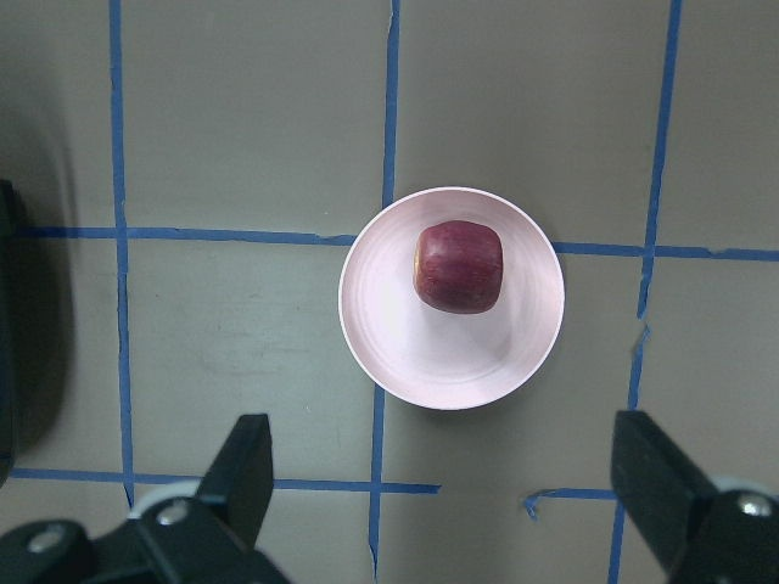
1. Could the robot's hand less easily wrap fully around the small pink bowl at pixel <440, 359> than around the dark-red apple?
yes
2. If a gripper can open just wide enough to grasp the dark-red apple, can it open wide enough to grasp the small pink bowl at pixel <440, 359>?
no
